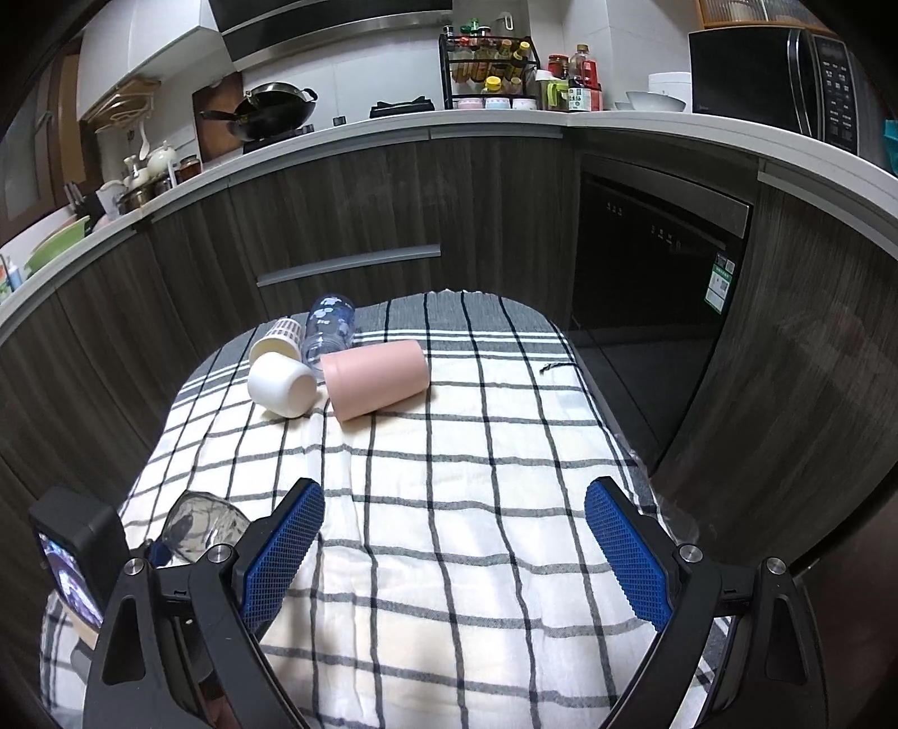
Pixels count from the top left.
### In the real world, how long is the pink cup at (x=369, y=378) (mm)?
105 mm.

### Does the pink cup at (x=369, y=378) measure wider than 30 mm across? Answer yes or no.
Yes.

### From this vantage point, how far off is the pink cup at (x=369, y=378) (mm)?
338 mm.

